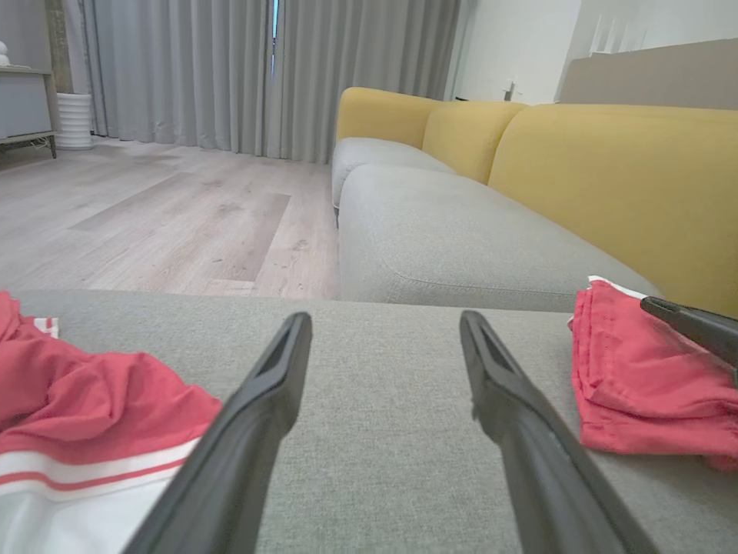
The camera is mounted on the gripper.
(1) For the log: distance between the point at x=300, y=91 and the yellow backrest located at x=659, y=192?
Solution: 3122 millimeters or so.
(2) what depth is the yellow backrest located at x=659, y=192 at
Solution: 760 millimeters from the camera.
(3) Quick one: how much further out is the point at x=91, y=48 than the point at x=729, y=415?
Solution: Looks like 2783 millimeters.
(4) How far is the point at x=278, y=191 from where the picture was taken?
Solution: Its depth is about 2340 millimeters.
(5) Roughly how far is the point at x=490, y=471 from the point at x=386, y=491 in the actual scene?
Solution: The distance is about 62 millimeters.
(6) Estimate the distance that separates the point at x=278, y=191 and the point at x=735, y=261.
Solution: Estimated: 2153 millimeters.
